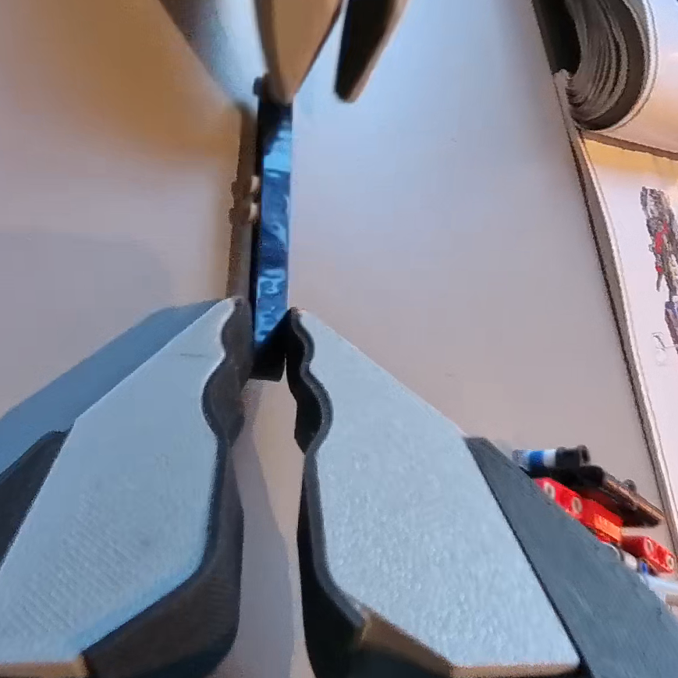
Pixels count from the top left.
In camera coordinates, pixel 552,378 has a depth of 26.2 cm.
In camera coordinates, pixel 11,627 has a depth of 6.2 cm.
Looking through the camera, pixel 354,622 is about 6.8 cm away.
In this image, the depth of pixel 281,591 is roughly 14.6 cm.
